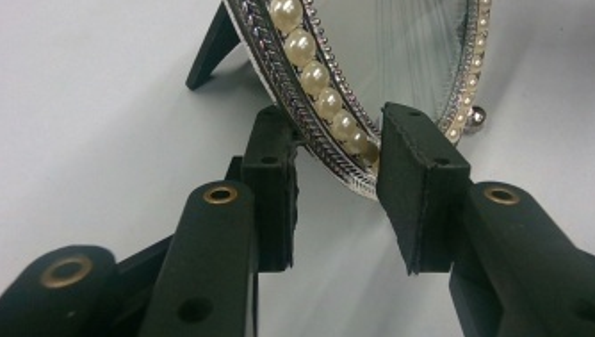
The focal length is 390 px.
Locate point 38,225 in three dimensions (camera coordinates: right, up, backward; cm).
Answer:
(-10.1, -2.2, -15.5)

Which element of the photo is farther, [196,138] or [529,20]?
[529,20]

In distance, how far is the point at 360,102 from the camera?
10.5 cm

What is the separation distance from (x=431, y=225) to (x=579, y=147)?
0.131 m

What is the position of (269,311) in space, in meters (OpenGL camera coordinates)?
(-0.009, -0.048, -0.134)

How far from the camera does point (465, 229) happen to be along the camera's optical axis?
0.075 metres

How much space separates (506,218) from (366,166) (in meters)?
0.042

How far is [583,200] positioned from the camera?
0.151 m

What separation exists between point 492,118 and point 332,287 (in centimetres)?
10.9

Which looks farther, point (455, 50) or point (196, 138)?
point (196, 138)

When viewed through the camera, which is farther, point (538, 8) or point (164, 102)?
point (538, 8)

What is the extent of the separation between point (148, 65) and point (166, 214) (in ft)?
0.296

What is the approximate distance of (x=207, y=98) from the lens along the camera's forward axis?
0.618 ft

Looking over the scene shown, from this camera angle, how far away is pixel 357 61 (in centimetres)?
10.2

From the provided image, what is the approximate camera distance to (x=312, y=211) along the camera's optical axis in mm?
153

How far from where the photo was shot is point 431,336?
12.7 cm

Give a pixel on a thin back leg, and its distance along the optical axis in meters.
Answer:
(212, 47), 0.174 meters

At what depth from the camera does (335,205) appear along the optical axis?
0.154 meters
